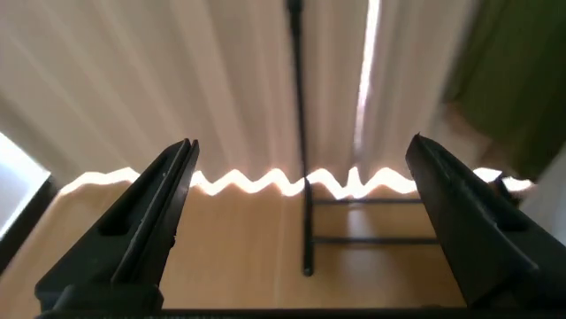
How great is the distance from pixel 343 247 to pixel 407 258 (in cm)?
21.2

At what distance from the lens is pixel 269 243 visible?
1038 millimetres

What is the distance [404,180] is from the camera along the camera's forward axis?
1.071 meters

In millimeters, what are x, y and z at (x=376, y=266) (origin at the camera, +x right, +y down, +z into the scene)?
(318, 352, 947)

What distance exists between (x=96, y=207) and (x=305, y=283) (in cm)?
106.5

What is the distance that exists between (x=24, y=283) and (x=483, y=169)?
188.8cm

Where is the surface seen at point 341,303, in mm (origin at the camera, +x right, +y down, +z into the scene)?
(191, 448, 890)

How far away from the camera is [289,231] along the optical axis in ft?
3.446

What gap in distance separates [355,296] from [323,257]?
156 mm

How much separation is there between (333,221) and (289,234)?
0.561ft

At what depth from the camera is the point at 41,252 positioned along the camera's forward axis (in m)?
1.285

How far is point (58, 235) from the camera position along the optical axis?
4.364 feet

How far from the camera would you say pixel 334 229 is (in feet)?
3.427

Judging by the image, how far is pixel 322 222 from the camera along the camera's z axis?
42.00 inches

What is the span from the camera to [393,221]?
1.038 m

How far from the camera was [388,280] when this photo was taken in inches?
36.28

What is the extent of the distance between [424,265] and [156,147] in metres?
1.031

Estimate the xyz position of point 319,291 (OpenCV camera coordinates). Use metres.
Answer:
(0.126, 0.426, 0.921)
